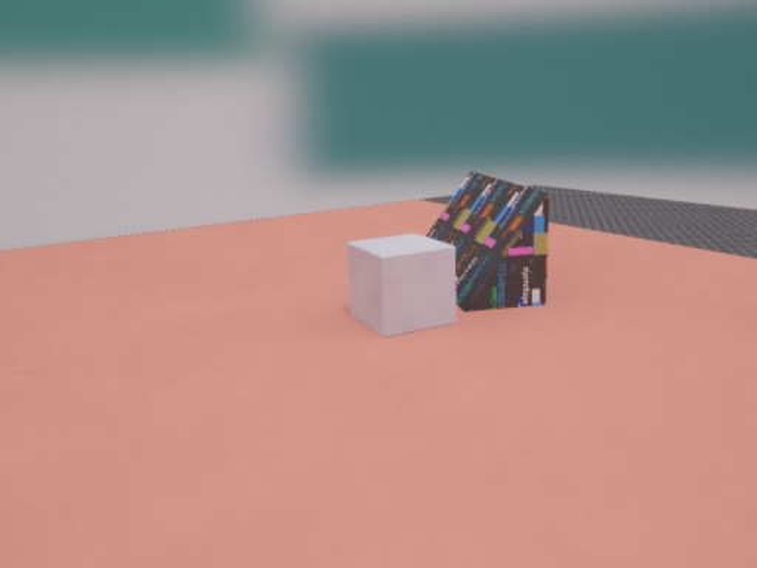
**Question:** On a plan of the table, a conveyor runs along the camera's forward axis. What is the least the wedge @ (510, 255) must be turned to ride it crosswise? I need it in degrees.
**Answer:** 80

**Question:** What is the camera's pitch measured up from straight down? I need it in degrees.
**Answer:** 75

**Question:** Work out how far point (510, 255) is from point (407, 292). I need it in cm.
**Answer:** 7.1

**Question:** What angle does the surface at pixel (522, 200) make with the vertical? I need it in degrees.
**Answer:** 37

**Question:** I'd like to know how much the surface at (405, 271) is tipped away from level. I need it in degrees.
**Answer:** 90

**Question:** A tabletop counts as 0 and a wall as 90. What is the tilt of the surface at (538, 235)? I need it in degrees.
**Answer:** 90

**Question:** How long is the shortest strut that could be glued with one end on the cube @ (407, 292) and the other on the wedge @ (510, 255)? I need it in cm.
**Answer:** 1.5

